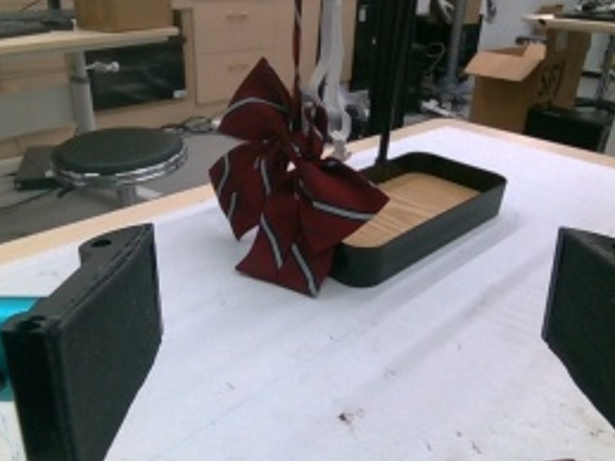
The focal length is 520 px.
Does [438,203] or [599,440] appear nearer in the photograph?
[599,440]

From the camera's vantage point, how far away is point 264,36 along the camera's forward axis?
3016 millimetres

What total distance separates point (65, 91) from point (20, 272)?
1.692 meters

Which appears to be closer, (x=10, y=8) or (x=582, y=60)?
(x=10, y=8)

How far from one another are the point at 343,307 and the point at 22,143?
2374 mm

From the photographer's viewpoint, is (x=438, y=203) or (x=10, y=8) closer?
(x=438, y=203)

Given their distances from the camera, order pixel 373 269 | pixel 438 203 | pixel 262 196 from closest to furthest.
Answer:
pixel 373 269, pixel 262 196, pixel 438 203

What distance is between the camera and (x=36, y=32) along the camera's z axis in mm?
1368

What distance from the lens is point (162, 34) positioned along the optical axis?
5.098 ft

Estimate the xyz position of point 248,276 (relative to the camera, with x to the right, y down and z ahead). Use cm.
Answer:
(-4.0, 3.1, 34.3)

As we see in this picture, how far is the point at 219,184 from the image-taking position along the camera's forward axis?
0.391m

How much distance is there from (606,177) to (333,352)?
416mm

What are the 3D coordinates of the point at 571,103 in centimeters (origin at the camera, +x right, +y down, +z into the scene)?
(127.0, -61.3, 248.8)

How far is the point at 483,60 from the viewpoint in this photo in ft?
7.250

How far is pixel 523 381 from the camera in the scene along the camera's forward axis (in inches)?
10.45

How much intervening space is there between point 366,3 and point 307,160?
3.459 metres

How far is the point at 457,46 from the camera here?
3437mm

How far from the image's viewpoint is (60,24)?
1471 millimetres

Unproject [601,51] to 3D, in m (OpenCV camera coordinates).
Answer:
(2.025, -1.235, 3.546)

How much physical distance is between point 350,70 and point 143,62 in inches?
56.42

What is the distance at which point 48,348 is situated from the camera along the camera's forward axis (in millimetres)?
64

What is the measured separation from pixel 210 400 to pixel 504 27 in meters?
4.221

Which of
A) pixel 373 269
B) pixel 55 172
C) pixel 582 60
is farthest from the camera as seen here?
pixel 582 60
